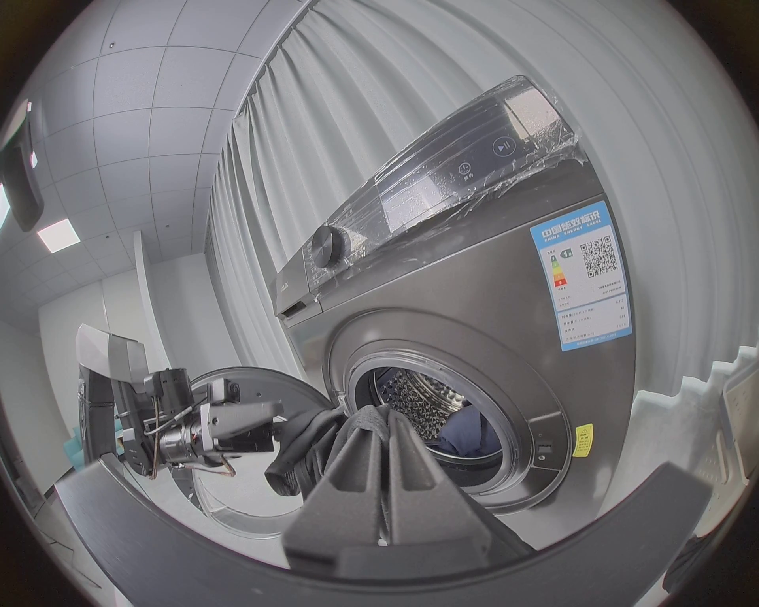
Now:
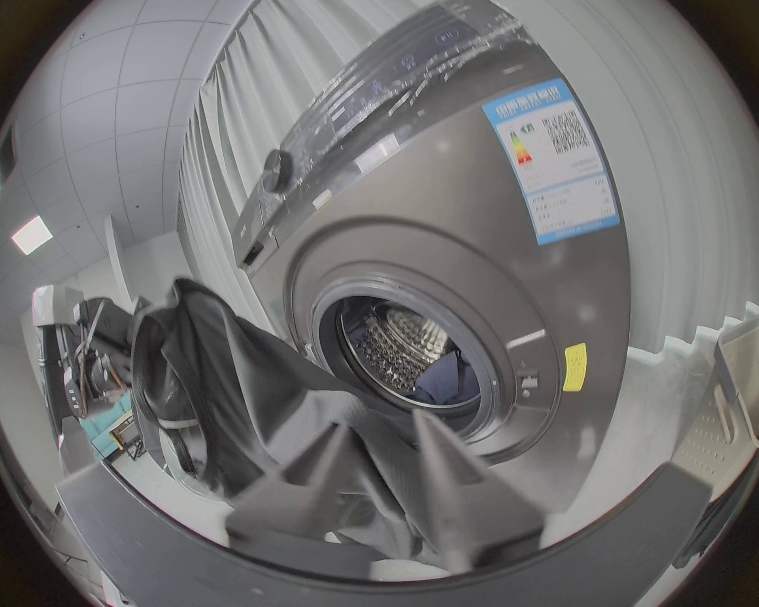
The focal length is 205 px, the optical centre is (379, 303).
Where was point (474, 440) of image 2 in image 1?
[496, 491]
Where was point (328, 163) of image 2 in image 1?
[381, 255]
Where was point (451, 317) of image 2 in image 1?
[480, 394]
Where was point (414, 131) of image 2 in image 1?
[465, 242]
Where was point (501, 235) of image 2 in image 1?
[532, 340]
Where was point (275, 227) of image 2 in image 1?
[321, 294]
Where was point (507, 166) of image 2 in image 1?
[544, 287]
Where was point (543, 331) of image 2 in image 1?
[559, 412]
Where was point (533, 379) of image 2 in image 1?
[548, 447]
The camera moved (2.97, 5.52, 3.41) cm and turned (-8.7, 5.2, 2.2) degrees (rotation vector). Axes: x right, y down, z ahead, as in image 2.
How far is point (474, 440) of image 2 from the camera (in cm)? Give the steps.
In image 1: (496, 491)
Lens distortion: too large to triangulate
Depth by eye ≈ 25.4 cm
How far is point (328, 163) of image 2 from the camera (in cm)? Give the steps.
In image 1: (381, 255)
Lens distortion: too large to triangulate
Depth by eye ≈ 18.2 cm
